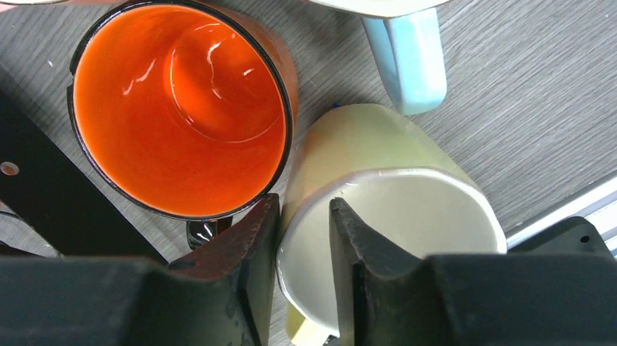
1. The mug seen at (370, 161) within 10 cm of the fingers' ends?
Yes.
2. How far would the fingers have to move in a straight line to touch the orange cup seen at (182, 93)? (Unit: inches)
4.2 in.
